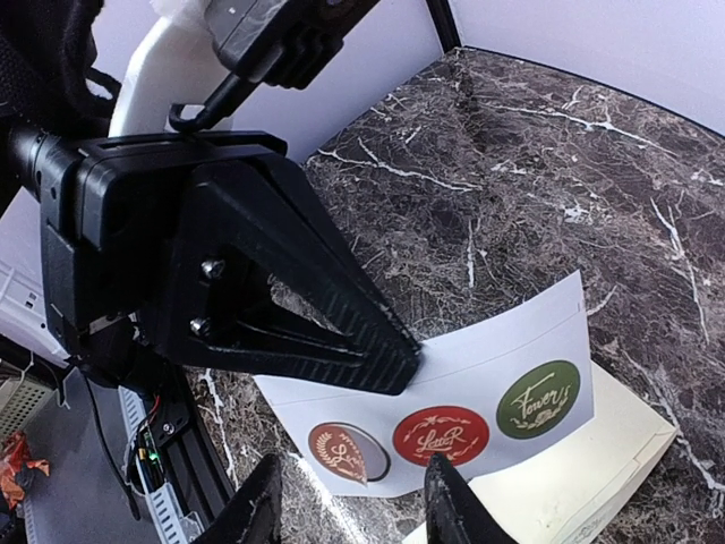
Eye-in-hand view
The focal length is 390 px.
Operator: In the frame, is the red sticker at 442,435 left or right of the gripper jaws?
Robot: right
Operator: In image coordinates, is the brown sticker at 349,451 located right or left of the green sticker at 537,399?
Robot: left
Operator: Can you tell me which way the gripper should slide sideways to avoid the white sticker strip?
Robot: left
